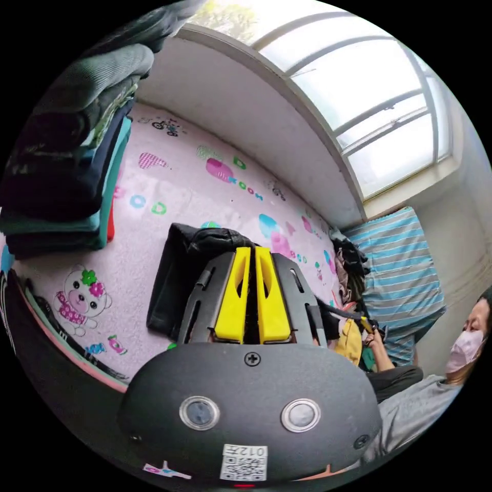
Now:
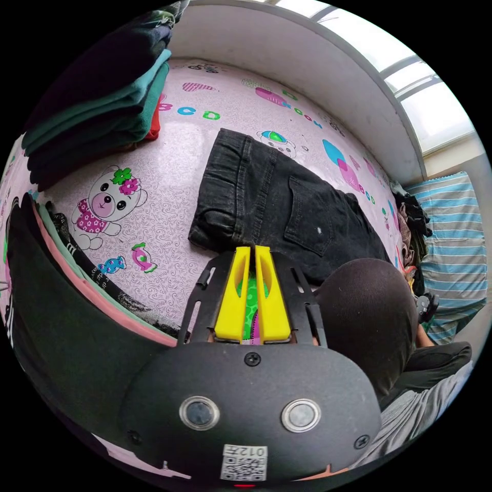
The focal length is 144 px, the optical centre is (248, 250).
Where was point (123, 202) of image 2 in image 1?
[94, 303]
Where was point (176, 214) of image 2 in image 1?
[134, 314]
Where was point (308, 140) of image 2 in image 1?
[244, 220]
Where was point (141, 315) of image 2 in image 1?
[123, 381]
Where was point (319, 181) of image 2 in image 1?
hidden
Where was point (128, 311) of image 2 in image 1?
[115, 379]
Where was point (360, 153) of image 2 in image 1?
[298, 213]
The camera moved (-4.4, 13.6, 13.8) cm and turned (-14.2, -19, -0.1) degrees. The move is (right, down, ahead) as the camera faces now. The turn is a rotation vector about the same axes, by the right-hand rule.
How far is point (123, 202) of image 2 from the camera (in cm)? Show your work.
In image 1: (94, 303)
Lens distortion: too large to triangulate
Estimated depth ≈ 18.8 cm
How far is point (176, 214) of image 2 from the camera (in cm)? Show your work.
In image 1: (134, 314)
Lens distortion: too large to triangulate
Estimated depth ≈ 22.4 cm
